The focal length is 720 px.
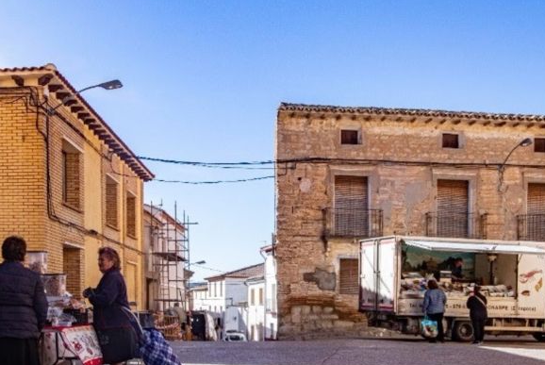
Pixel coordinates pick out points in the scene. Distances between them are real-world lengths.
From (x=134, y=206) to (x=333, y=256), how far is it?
721 centimetres

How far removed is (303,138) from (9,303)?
63.7 feet

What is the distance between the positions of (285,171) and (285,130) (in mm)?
1436

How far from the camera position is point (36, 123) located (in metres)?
14.8

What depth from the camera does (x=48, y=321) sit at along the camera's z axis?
704cm

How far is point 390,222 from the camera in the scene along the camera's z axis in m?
25.3

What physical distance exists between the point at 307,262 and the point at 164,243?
41.8ft

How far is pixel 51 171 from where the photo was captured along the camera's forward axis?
49.5 feet

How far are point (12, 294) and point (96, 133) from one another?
1363 centimetres

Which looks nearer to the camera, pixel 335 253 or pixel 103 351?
pixel 103 351

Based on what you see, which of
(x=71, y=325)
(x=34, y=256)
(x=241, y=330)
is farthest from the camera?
(x=241, y=330)

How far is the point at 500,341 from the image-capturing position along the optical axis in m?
18.3

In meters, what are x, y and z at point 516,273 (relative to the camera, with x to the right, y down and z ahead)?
(6.10, 2.26, 17.78)

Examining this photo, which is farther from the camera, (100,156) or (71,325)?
(100,156)

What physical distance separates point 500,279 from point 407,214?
713cm

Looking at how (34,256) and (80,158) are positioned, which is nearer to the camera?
(34,256)

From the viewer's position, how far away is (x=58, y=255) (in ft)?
50.8

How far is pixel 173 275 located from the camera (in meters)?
43.9

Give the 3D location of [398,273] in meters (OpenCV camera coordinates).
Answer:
(3.08, 2.21, 17.43)

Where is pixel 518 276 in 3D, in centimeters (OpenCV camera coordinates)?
(612, 235, 1772)

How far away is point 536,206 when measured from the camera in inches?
1024

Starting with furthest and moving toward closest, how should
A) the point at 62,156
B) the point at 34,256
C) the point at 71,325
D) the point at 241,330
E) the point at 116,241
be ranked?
the point at 241,330
the point at 116,241
the point at 62,156
the point at 34,256
the point at 71,325

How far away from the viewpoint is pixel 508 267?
714 inches
